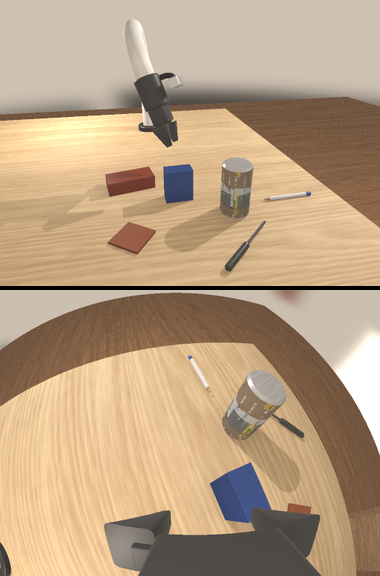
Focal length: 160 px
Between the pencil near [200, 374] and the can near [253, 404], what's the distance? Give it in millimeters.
Looks like 180 millimeters.
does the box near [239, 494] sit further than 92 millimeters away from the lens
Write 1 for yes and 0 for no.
1
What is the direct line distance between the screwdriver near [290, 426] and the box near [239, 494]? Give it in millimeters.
Estimated: 243 millimeters.
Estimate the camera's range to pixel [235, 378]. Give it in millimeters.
Depth: 372 millimeters.
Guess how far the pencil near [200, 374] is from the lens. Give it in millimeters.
345 millimeters.
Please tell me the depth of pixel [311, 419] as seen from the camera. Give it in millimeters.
Looks like 1699 millimeters.
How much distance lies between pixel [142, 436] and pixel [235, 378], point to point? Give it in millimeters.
Approximately 261 millimeters.
